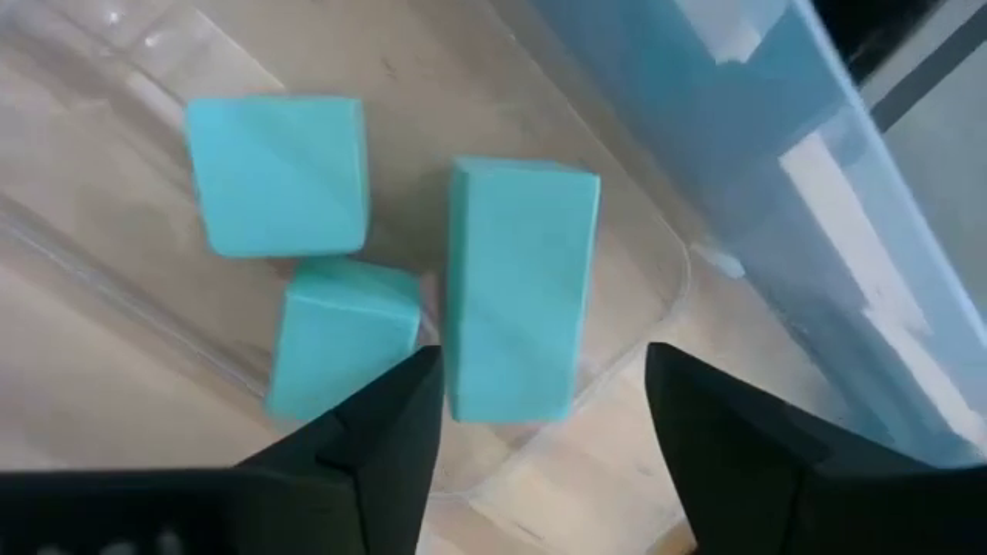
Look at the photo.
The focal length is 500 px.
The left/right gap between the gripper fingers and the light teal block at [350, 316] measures 4.4 cm to the left.
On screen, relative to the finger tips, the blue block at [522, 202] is higher.
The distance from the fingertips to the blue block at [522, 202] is 3.6 cm.
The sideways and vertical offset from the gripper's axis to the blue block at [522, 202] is 0.6 cm to the left and 3.3 cm up.
